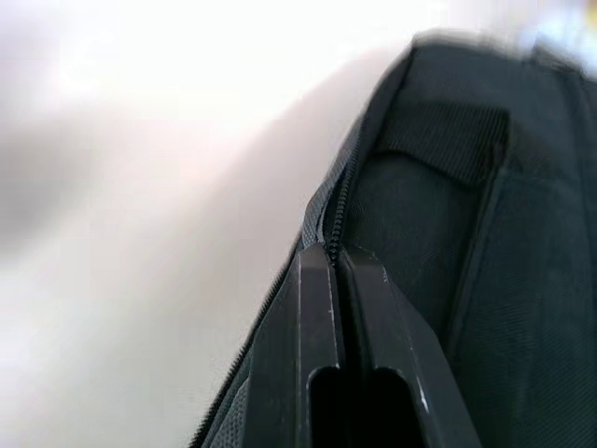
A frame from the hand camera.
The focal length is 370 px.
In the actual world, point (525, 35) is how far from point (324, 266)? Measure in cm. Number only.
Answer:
27.1
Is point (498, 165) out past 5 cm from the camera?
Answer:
Yes.
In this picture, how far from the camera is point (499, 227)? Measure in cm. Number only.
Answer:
11.8
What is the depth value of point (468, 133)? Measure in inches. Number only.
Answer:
5.5
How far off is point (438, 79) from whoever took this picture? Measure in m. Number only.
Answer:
0.161
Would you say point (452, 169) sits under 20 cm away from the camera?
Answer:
Yes.
